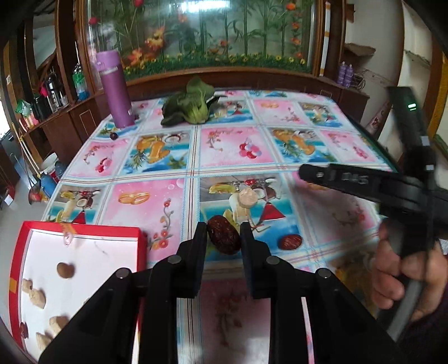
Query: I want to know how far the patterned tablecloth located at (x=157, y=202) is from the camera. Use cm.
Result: Looks like 23cm.
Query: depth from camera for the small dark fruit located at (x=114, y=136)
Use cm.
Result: Depth: 34cm.
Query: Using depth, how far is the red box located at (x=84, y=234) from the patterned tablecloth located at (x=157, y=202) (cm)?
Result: About 12cm.
